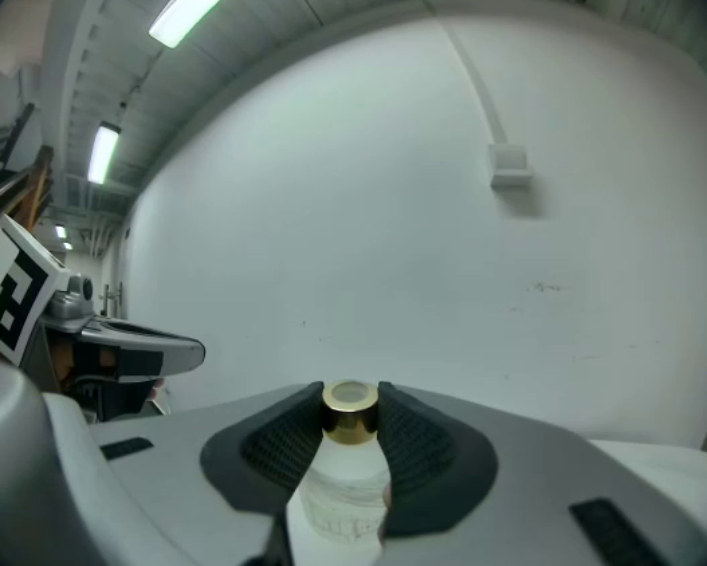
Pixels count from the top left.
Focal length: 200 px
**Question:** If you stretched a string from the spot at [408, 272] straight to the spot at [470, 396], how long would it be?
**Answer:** 29.4 cm

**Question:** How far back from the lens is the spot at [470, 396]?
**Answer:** 35.6 cm

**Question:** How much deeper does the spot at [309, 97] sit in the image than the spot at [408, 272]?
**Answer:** 17.6 cm

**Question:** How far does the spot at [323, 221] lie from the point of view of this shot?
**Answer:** 52.9 cm

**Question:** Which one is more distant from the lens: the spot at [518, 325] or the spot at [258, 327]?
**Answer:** The spot at [258, 327]

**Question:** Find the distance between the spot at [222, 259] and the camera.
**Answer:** 72.1 cm

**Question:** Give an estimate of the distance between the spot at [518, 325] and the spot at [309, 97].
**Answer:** 97.7 cm

